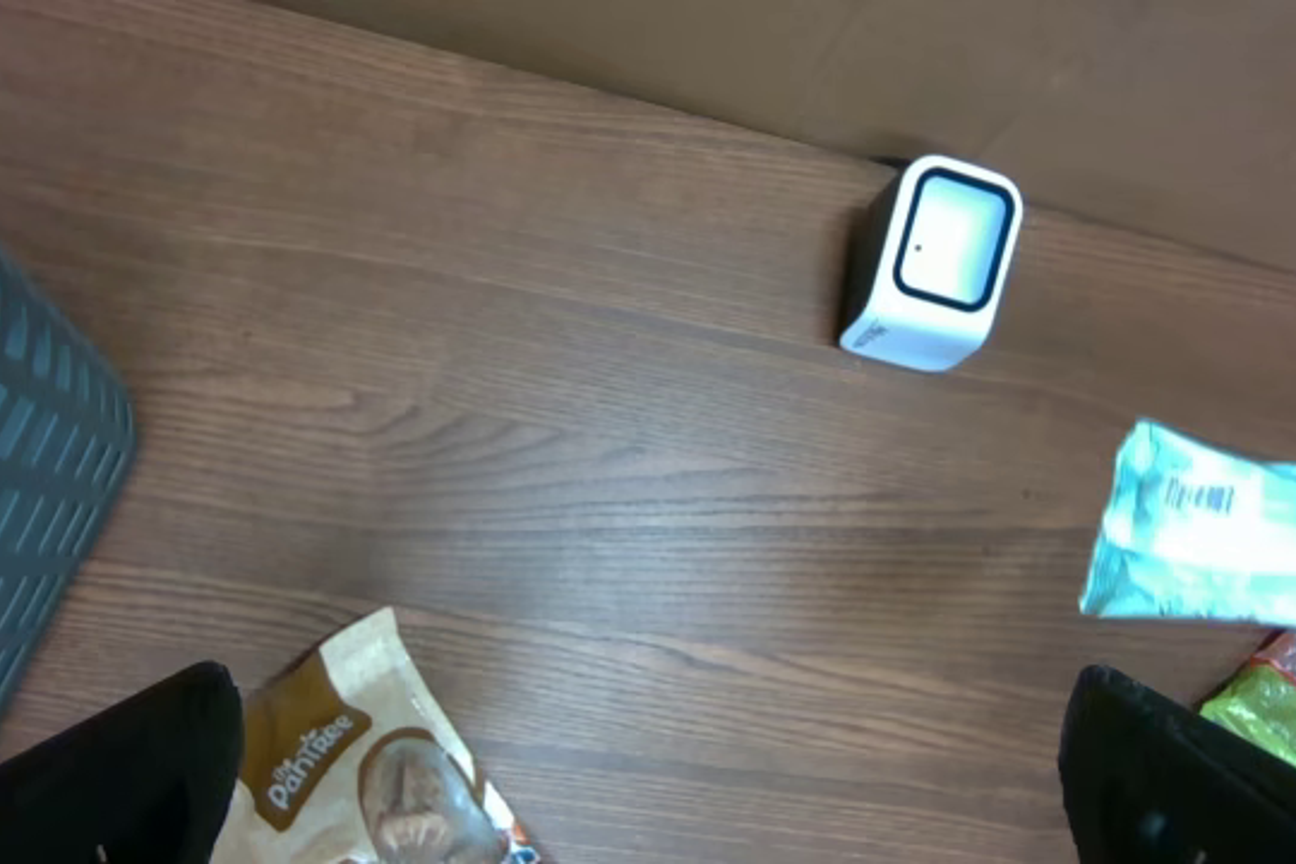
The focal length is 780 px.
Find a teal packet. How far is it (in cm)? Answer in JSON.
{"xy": [1230, 529], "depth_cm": 31.6}
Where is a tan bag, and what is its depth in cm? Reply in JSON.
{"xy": [366, 790], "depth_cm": 40.5}
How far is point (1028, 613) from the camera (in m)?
0.554
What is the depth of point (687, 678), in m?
0.494
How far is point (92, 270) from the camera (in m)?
0.467
